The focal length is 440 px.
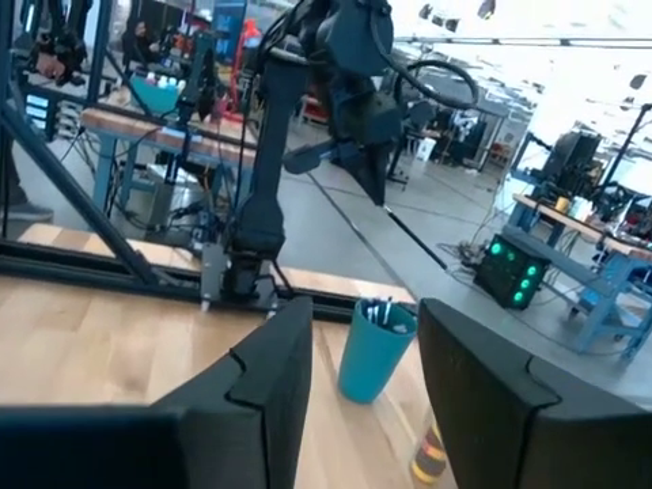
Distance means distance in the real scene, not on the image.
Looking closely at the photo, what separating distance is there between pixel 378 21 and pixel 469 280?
364.8 cm

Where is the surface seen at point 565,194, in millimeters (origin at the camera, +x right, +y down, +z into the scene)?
(1956, -405, 3562)

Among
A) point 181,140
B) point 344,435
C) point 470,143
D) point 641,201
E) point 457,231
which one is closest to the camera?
point 344,435

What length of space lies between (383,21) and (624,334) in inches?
144.75

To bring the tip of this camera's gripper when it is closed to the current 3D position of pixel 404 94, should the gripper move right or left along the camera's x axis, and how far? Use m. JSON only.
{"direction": "right", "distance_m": 0.079}

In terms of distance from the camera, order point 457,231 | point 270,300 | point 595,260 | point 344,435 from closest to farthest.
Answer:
1. point 344,435
2. point 270,300
3. point 595,260
4. point 457,231

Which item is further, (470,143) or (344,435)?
(470,143)

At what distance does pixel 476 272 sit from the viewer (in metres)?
3.901

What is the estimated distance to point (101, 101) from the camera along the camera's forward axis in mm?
1826

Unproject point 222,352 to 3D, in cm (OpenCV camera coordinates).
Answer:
(-14.1, 14.6, 60.0)

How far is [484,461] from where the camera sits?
0.239 feet

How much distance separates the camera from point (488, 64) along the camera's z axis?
5125mm

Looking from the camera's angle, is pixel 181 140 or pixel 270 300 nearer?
pixel 270 300

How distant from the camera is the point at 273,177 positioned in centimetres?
66.4

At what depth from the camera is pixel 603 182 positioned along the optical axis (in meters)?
3.394

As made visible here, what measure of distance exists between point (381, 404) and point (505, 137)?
5.298 metres

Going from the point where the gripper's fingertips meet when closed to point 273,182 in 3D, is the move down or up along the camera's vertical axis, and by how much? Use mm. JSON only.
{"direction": "up", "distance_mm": 111}

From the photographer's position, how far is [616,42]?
4381 mm

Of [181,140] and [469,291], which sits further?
[469,291]

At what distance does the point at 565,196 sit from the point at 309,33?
3636mm

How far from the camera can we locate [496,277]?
3.656 m

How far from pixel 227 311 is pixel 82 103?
1.494 metres

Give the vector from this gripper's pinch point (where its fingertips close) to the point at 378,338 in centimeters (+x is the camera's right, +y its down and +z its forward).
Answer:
(5.3, 9.8, 43.4)

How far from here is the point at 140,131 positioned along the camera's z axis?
1.703m

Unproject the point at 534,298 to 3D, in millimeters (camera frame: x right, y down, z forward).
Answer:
(1841, 474, 3870)

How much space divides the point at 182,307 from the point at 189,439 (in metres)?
0.674

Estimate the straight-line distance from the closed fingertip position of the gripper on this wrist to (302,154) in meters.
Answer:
0.406
